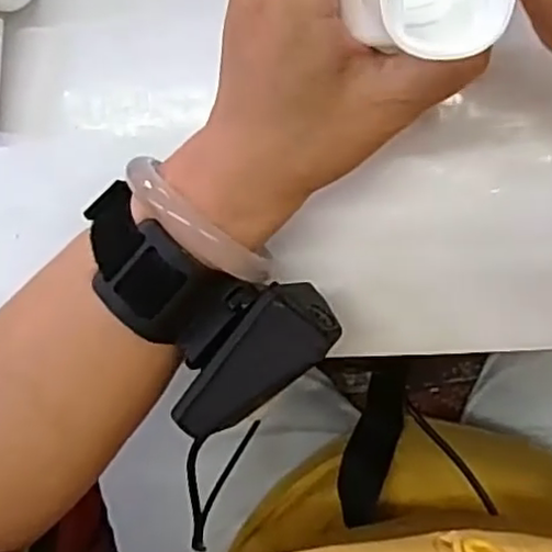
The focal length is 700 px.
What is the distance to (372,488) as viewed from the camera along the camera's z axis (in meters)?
0.380

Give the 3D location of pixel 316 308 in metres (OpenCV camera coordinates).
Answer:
(0.016, 0.010, 0.273)

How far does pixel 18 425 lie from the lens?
277 millimetres

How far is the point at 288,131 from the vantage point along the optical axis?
0.755ft

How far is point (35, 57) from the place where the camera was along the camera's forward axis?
0.317 m

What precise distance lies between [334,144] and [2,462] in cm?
17.2

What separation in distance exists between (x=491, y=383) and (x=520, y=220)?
0.821ft

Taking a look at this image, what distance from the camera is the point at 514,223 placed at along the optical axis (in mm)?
305

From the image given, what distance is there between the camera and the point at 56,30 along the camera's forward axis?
1.034ft

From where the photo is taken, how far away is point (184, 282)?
262 mm

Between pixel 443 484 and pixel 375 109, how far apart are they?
242mm

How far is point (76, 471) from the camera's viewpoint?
11.68 inches

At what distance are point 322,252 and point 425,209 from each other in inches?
1.95

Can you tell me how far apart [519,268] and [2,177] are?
240 millimetres

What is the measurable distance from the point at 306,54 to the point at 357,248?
112mm

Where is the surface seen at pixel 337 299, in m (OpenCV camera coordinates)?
(0.027, 0.008, 0.312)

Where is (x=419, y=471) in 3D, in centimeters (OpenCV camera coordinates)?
(7.9, 10.2, 40.6)

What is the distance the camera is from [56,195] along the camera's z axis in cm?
32.6
